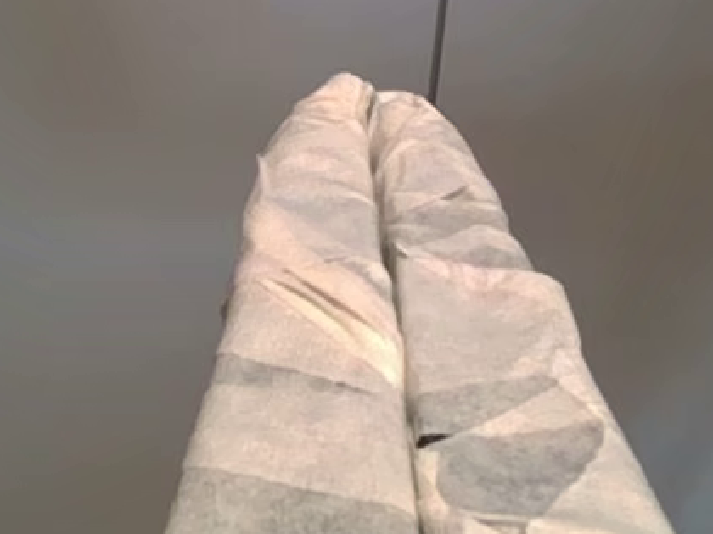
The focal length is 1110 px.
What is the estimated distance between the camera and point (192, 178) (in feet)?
2.343

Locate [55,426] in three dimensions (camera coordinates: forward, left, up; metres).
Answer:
(0.958, 0.264, -0.137)

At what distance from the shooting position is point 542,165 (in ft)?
2.238

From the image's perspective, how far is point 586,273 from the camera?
0.748 m

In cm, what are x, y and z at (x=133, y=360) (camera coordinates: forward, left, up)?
(87.0, 17.8, -7.2)

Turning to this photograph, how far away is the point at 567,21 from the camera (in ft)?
1.977

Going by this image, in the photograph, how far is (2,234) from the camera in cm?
77.2

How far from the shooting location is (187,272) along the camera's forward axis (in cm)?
78.5

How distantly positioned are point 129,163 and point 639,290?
34.7cm

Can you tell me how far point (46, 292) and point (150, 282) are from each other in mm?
86

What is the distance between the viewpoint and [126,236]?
2.503 feet

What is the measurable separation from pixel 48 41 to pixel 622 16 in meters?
0.327

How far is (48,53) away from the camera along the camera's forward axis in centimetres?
64.6

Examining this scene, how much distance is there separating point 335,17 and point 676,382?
1.291 ft

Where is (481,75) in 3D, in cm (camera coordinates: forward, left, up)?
(63.5, -6.9, 11.0)

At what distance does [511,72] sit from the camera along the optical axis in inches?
24.84
